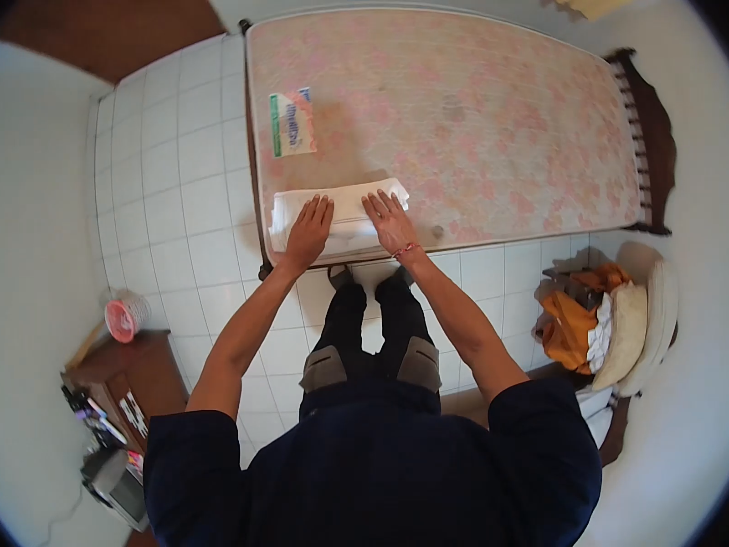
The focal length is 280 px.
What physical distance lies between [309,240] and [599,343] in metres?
1.524

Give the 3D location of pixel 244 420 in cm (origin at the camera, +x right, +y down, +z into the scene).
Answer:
(-82.4, 103.4, 163.5)

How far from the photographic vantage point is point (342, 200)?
636 mm

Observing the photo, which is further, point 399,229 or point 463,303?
point 399,229

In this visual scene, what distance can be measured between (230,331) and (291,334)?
109.2cm

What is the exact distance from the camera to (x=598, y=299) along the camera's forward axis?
108.0 cm

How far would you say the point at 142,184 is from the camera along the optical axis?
1241 millimetres

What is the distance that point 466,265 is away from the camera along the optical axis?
1.504 metres

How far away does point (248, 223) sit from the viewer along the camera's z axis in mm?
1364

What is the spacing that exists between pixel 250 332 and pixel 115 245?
5.655 feet

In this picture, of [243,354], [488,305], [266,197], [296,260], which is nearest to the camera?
[243,354]

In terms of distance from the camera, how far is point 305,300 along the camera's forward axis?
56.54 inches

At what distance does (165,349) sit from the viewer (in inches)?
56.93

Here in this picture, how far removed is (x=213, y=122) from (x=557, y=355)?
7.805 feet

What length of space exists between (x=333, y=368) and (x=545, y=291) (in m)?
1.419

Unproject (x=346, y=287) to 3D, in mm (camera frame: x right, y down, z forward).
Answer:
(-84, 67, 1327)

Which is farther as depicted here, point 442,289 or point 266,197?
point 266,197

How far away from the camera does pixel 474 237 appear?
94.0 cm

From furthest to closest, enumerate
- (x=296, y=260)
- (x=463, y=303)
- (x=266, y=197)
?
(x=266, y=197), (x=296, y=260), (x=463, y=303)

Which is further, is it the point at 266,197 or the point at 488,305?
the point at 488,305

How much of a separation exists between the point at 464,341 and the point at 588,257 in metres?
1.840

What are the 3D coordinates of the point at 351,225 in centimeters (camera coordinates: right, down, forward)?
(-2.9, -10.8, 62.0)

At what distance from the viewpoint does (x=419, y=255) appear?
578 mm
